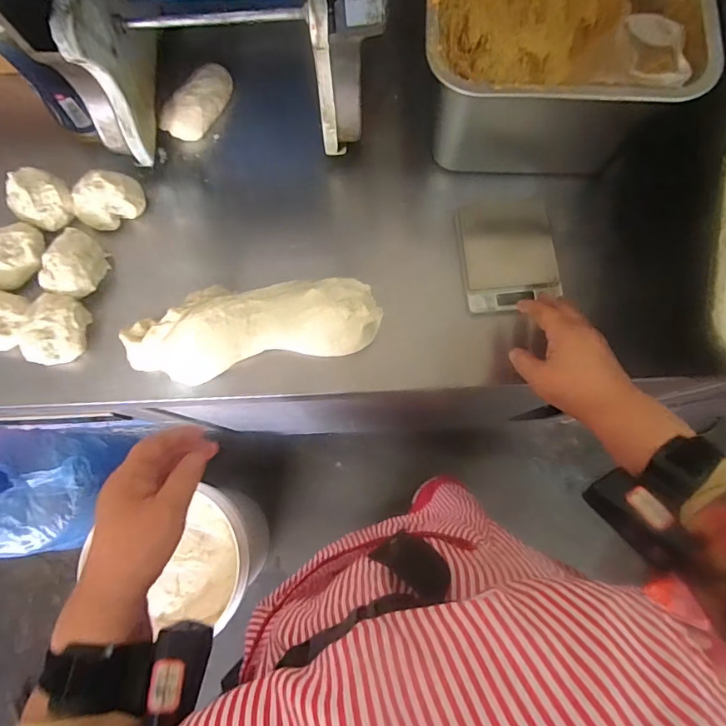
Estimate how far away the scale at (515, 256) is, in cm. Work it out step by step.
Endpoints: (493, 200), (512, 311)
Actual size ≈ 12.4 cm
Size in pixels = √((512 - 493)² + (311 - 200)²) = 113 px
Focal length ≈ 470 px
Distance from the camera = focal length · actual size / size in pixels = 470 · 12.4 / 113 = 51.6 cm
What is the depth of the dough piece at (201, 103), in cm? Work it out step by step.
Endpoints: (225, 68), (171, 136)
Actual size ≈ 10.6 cm
Size in pixels = √((225 - 171)² + (136 - 68)²) = 87 px
Distance from the camera = focal length · actual size / size in pixels = 470 · 10.6 / 87 = 57.3 cm
